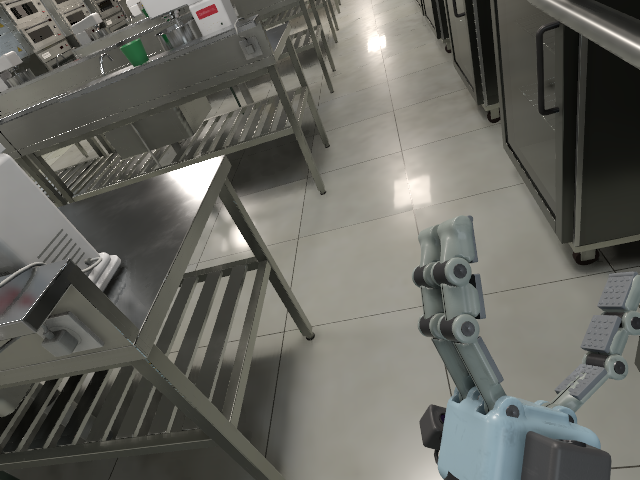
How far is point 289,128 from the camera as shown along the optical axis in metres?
2.15

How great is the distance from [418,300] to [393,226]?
48.3 centimetres

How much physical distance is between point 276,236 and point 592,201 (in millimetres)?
1449

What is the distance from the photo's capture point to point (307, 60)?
15.474 ft

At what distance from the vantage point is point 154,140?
2316 mm

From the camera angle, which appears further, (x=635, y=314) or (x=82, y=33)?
(x=82, y=33)

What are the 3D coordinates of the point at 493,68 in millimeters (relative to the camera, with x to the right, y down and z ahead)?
(889, -879, 2125)

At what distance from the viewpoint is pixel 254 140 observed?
2201 millimetres

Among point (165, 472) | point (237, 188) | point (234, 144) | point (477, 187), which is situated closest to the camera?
point (165, 472)

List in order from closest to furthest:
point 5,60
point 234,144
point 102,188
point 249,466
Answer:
1. point 249,466
2. point 234,144
3. point 102,188
4. point 5,60

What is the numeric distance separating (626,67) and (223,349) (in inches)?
48.40

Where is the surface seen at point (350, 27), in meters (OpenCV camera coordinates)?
(0.382, -2.659, 5.192)

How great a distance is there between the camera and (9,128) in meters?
2.22

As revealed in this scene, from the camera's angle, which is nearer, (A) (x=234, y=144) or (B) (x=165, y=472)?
(B) (x=165, y=472)

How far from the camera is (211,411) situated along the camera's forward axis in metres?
0.87

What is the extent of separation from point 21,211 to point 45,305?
0.835 feet

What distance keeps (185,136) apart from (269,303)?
1091 mm

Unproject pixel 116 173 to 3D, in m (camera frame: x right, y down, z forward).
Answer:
(-1.259, -0.411, 2.566)

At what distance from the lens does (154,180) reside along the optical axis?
1209mm

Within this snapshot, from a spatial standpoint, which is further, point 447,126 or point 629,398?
point 447,126

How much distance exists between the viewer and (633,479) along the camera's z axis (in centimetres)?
96.3

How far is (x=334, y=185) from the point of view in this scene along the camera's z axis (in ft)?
7.96

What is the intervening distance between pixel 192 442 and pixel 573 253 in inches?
52.35
